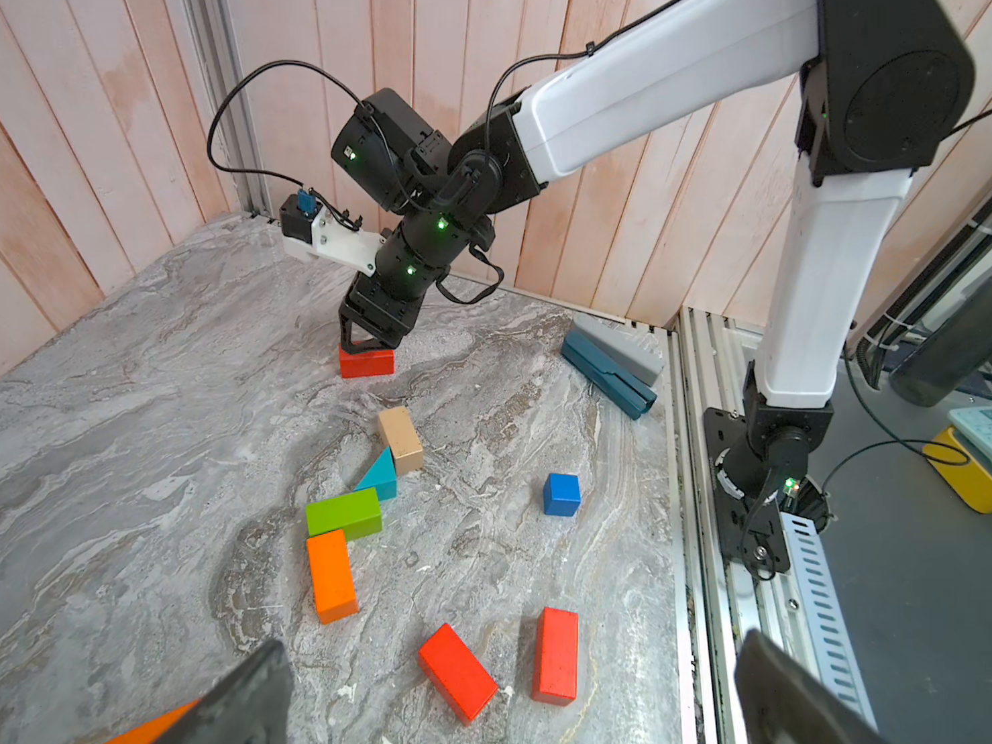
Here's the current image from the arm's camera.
how far should the hand go to the side and up or down to be in front of the red wooden brick located at <464, 682>
Use a full sentence.
Answer:
You point straight at the red wooden brick located at <464, 682> after moving 3.5 cm to the left and 23.4 cm down.
After going 53 cm forward, am I still short of the green block located at <352, 512>?
Answer:
no
please estimate depth for the orange brick located at <330, 557>
Use a full sentence.
Answer:
In camera coordinates, the orange brick located at <330, 557> has a depth of 36.6 cm.
left/right distance from the fingertips to the orange brick located at <330, 557>
Use a full sentence.
Answer:
Measured sideways from the fingers, the position of the orange brick located at <330, 557> is 14.8 cm to the left.
